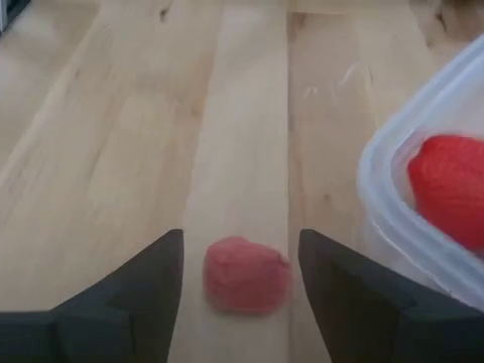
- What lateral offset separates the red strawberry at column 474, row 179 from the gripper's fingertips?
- 7.8 centimeters to the right
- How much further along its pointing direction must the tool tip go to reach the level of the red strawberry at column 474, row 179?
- 0.8 centimeters
